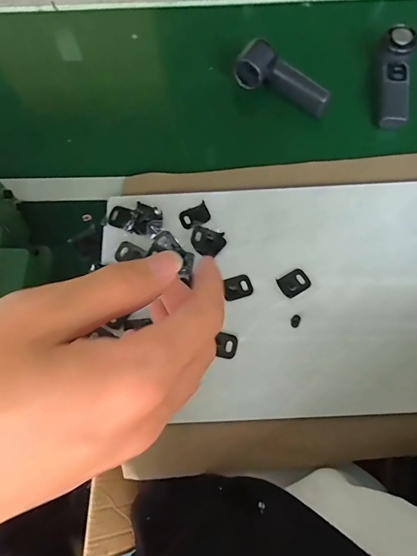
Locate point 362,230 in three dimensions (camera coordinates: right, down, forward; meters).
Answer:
(0.205, -0.062, 0.480)

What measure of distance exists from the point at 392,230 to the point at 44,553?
501 mm

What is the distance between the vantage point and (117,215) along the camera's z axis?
1.599ft

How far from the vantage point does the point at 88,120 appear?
96.7 cm

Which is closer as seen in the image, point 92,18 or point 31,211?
point 31,211

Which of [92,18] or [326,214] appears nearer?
[326,214]

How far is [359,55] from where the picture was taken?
1.990 ft

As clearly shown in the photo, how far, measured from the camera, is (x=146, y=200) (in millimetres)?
495

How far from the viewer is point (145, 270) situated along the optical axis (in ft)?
0.472

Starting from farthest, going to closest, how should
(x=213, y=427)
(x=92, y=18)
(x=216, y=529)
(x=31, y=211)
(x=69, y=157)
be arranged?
(x=69, y=157) > (x=92, y=18) > (x=31, y=211) > (x=213, y=427) > (x=216, y=529)

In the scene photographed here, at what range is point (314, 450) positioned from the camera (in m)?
0.395

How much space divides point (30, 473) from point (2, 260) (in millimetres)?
384

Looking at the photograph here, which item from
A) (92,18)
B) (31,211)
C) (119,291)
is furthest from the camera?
(92,18)

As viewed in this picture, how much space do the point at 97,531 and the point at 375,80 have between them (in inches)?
31.78

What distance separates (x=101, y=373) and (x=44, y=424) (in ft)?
0.065

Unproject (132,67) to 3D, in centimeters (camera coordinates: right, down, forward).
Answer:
(-17.9, -49.6, 85.5)

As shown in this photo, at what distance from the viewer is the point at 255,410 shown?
0.415 meters

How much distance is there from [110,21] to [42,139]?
370 millimetres

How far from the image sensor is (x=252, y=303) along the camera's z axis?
1.475ft

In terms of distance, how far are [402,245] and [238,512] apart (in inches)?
14.54

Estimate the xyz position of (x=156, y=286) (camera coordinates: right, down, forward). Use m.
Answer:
(-0.020, 0.004, 0.142)

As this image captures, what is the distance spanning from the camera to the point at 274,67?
22.27 inches

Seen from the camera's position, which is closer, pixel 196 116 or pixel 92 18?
pixel 92 18
